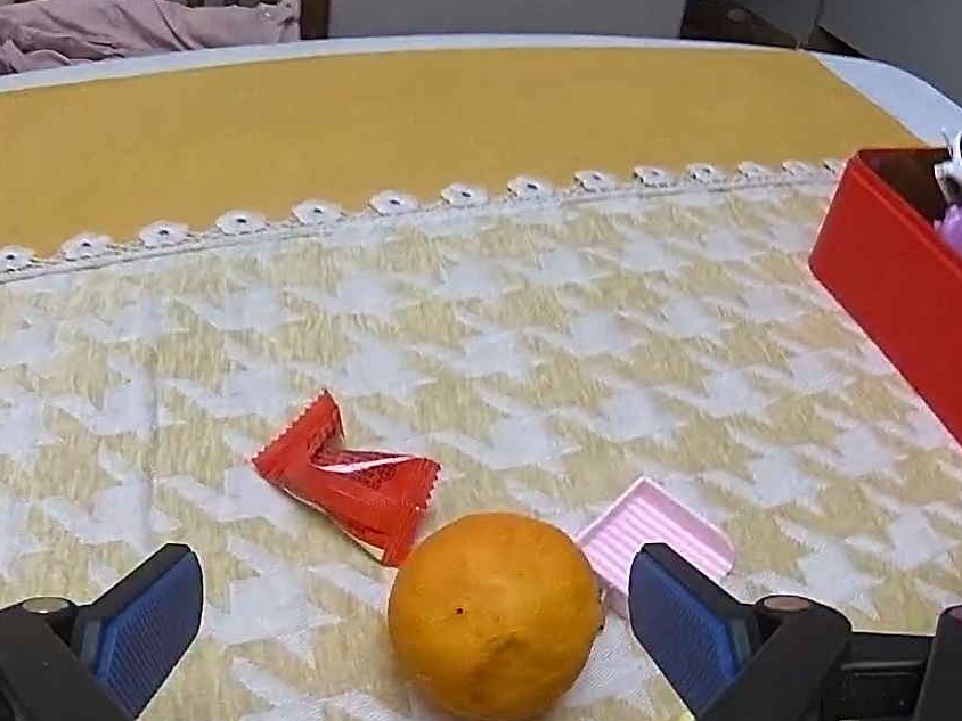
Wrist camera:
- Does moving the red candy wrapper leftward, as the camera sees it, eat into the gap between it and the orange at (495, 619)?
- No
- If the image is cropped to the columns between its left edge and the red candy wrapper's center, is the orange at (495, 619)'s center inside the crop?
- No
